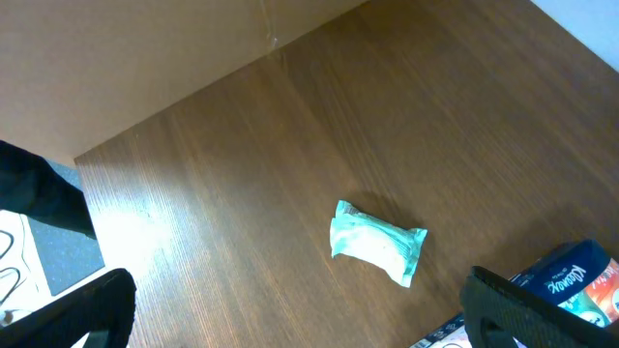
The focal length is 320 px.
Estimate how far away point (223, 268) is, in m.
0.435
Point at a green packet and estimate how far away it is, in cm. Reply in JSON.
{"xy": [368, 240], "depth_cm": 38.8}
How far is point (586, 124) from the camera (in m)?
0.448
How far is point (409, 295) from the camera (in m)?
0.397
